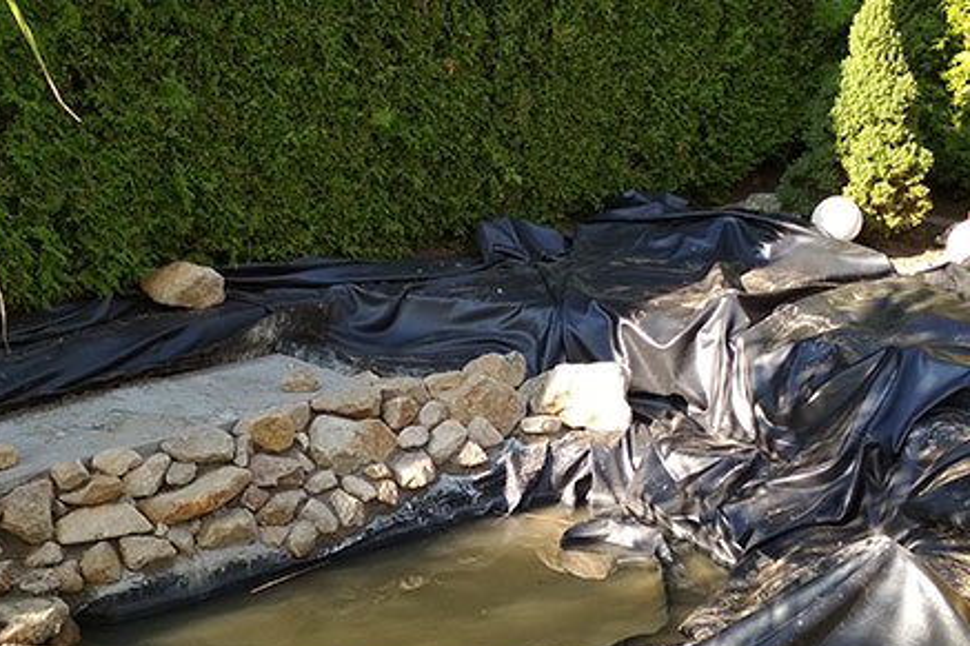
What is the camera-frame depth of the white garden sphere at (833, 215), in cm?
748.8
